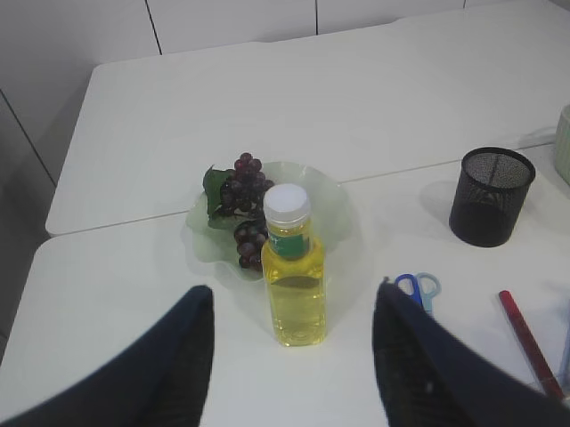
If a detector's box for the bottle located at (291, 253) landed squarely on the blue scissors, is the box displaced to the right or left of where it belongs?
right

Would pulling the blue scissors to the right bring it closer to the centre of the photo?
no

